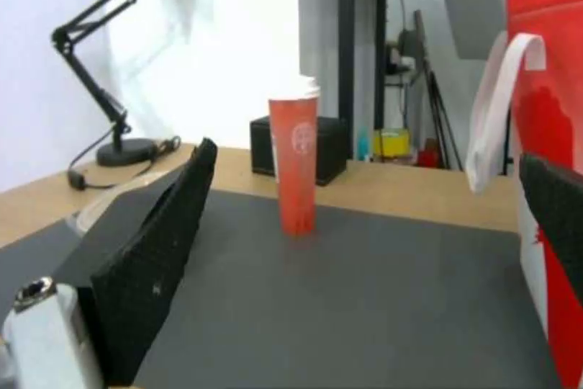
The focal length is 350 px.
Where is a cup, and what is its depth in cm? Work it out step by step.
Position in the image: (294, 100)
Edge pixels: (273, 155), (316, 157)
Span in the image = √((316 − 273)² + (157 − 155)²) = 43 px
Actual span ≈ 6.8 cm
Distance = focal length × actual span / span in the image = 350 × 6.8 / 43 = 55.3 cm
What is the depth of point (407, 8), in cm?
279.6
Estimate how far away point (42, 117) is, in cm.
108.7
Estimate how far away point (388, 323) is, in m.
0.402
